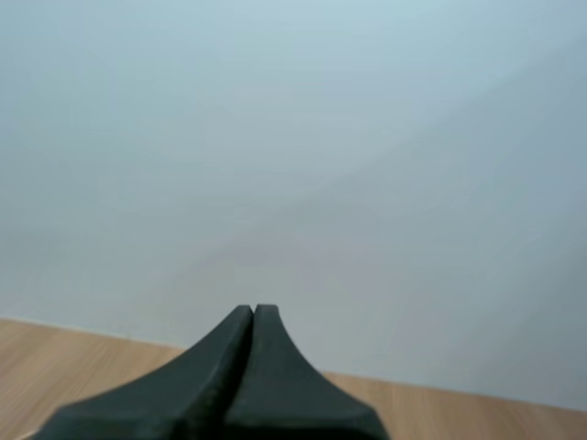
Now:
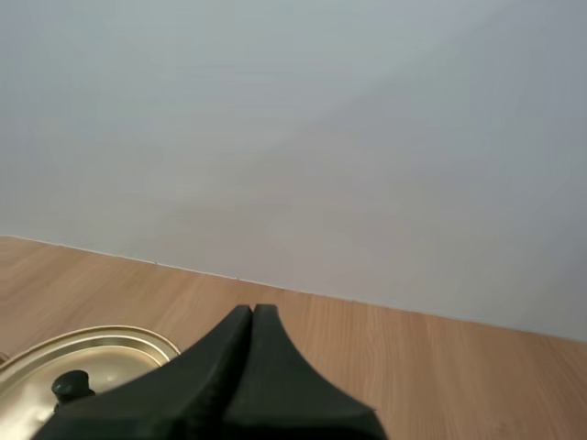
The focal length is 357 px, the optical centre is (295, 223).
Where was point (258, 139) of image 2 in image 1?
[229, 224]
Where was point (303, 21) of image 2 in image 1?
[269, 127]
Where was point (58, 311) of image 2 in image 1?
[23, 397]
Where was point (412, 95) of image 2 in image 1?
[365, 188]
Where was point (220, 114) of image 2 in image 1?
[195, 201]
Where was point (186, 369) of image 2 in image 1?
on the gripper
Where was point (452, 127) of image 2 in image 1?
[402, 215]
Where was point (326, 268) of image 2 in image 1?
[295, 339]
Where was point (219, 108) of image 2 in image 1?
[194, 196]
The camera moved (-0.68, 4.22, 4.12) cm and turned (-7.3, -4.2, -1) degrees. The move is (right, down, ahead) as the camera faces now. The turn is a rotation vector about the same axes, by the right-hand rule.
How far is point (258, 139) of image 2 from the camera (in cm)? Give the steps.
Same point in image 1: (229, 224)
Lens distortion: small
Without the rotation = (229, 224) rotated by (7.3, 4.2, 1) degrees = (256, 178)
Disparity in y = 178 − 139 = 39 px
Pixels from centre = 178 − 223 = -45 px
Depth = (focal length × move down − pixels from centre × move ahead) ÷ disparity = (357 × 4.22 − (-45) × 4.12) ÷ 39 = (1506.54 − (-185.4)) ÷ 39 = 1691.94 ÷ 39 = 43.4 cm
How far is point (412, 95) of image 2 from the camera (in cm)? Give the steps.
Same point in image 1: (365, 188)
Lens distortion: small
Without the rotation = (365, 188) rotated by (7.3, 4.2, 1) degrees = (395, 142)
Disparity in y = 142 − 95 = 47 px
Pixels from centre = 142 − 223 = -81 px
Depth = (focal length × move down − pixels from centre × move ahead) ÷ disparity = (357 × 4.22 − (-81) × 4.12) ÷ 47 = (1506.54 − (-333.72)) ÷ 47 = 1840.26 ÷ 47 = 39.2 cm
